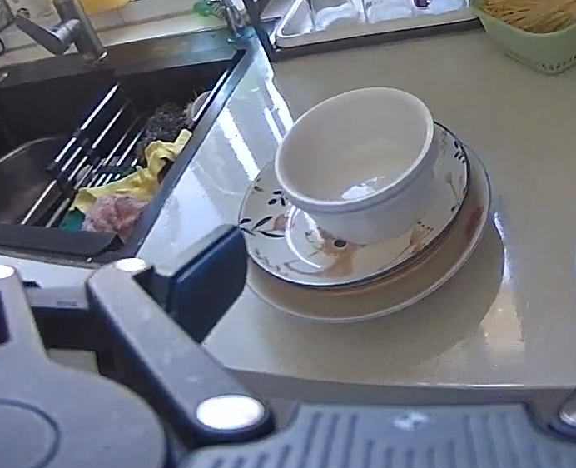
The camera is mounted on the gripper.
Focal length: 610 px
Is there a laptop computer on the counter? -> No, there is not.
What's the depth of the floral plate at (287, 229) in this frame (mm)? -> Around 495 mm
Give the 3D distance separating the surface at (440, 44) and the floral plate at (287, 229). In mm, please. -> Around 307 mm
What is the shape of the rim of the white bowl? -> The rim of the white bowl is round.
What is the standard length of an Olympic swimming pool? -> 50 metres
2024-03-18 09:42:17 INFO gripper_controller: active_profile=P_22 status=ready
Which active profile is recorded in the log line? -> P_22
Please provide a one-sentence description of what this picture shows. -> The picture shows a robotic gripper in front of a kitchen counter on which a white bowl rests on stacked plates, with a dark sink to the left.
